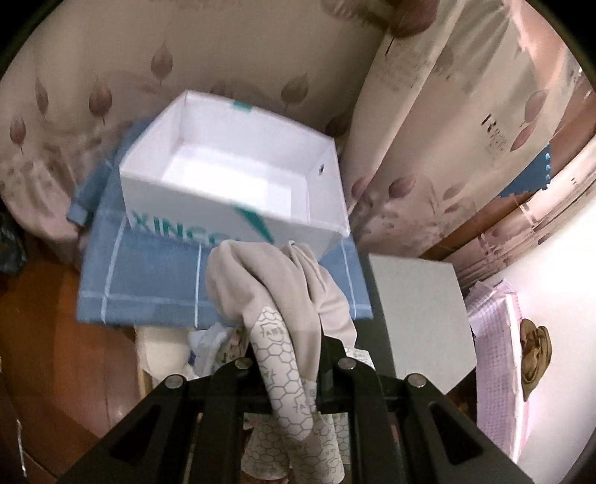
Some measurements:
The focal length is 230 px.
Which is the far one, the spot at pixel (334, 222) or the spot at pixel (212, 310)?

the spot at pixel (334, 222)

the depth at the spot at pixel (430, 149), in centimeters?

About 40.0 cm.

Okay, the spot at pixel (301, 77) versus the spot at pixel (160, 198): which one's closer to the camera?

The spot at pixel (160, 198) is in front.

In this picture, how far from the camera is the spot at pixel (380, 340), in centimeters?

Estimated at 44.5 cm.

